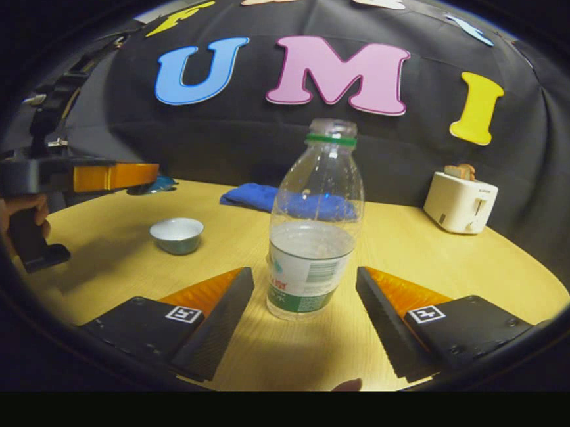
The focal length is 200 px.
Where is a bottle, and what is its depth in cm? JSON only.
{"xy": [317, 205], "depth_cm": 12.7}
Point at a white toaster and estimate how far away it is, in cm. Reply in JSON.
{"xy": [460, 198], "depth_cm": 41.6}
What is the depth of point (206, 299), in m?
0.088
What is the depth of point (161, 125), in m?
0.482
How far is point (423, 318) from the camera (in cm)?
6.1
